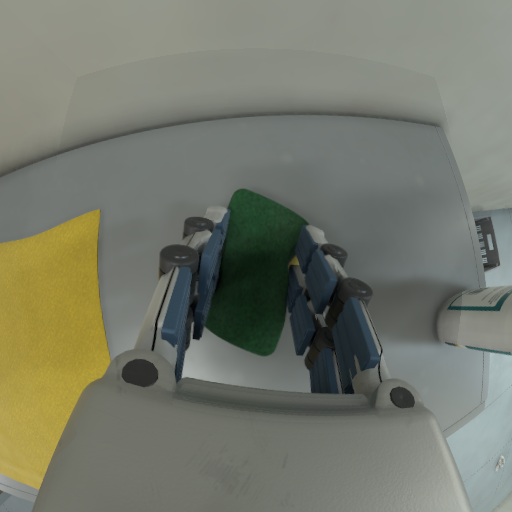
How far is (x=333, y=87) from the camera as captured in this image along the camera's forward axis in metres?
0.211

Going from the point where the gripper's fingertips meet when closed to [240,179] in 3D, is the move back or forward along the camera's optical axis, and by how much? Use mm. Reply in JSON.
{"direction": "forward", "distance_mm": 82}

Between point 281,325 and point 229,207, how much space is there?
3.23 inches

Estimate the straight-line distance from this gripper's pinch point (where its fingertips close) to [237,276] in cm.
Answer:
1.9

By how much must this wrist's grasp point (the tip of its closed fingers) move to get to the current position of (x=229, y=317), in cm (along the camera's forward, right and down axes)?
(1.0, -1.8, 3.2)

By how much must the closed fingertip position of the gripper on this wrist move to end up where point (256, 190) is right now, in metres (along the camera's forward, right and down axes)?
(0.082, -0.001, -0.065)

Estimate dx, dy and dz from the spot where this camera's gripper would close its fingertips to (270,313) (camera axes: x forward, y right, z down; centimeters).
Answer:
(1.3, 0.8, 3.0)

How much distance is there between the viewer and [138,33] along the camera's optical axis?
0.117m

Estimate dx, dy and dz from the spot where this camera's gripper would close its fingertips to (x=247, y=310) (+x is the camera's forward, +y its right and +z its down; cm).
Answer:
(1.3, -0.7, 2.8)

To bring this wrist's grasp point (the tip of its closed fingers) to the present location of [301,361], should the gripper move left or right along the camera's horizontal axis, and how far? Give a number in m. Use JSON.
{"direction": "right", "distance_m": 0.038}

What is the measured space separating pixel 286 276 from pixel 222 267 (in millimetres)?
40

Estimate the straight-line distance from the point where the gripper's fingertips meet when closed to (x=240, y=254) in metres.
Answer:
0.020

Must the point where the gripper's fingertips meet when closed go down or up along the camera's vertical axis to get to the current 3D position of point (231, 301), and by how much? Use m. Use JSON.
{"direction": "down", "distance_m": 0.022}

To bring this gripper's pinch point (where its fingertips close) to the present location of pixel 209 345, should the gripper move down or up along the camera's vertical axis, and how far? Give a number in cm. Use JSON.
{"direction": "down", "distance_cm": 6.8}

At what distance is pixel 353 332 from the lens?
3.21 inches

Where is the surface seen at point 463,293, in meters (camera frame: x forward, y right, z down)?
(0.231, 0.233, 0.042)

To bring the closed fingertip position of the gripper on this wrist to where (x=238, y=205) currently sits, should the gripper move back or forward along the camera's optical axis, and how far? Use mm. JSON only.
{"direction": "forward", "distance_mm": 21}

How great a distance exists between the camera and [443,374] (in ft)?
0.762

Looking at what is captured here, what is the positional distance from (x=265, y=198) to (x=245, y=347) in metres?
0.097

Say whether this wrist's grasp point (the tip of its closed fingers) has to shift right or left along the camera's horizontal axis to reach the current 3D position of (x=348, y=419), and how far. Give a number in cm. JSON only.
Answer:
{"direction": "right", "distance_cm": 1.7}
